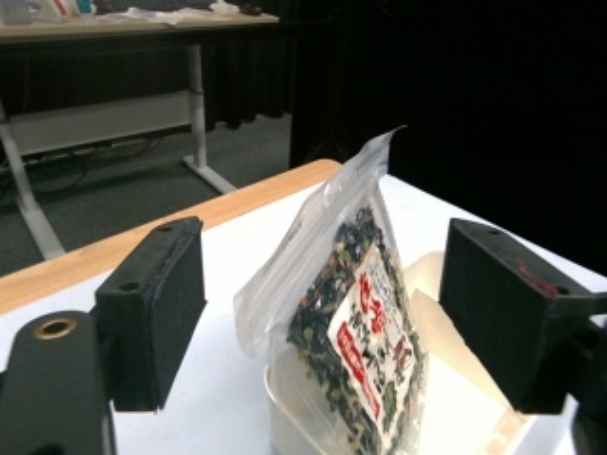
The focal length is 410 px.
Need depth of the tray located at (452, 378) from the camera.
390 millimetres
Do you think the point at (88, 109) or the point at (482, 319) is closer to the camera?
the point at (482, 319)
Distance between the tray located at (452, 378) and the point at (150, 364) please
379 millimetres
